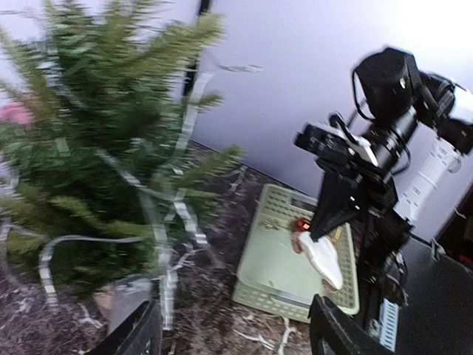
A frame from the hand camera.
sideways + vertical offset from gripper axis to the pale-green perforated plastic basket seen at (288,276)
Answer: Right by 11.2 centimeters, then down by 28.3 centimeters.
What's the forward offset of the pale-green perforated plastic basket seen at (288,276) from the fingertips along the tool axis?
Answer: 28.9 centimeters.
